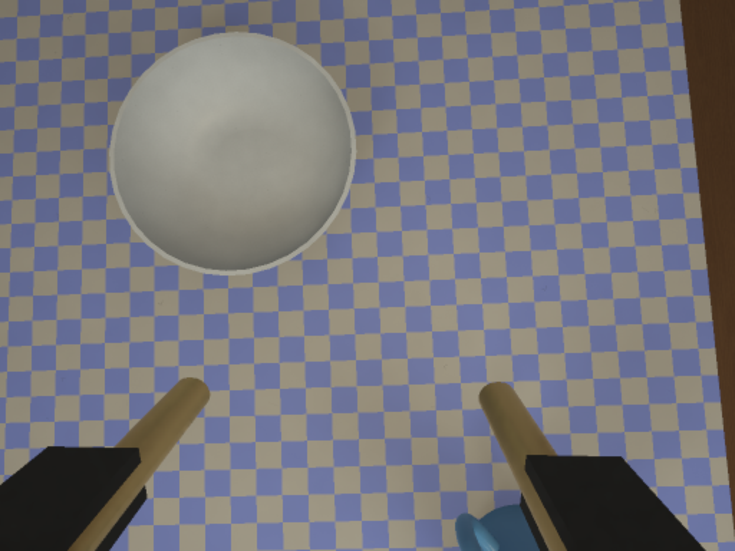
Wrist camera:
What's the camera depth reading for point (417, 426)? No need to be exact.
Somewhere near 0.25 m.

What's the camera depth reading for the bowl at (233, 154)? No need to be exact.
Somewhere near 0.26 m.

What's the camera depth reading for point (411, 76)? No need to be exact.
Somewhere near 0.27 m.

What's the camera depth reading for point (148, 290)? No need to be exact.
Somewhere near 0.26 m.

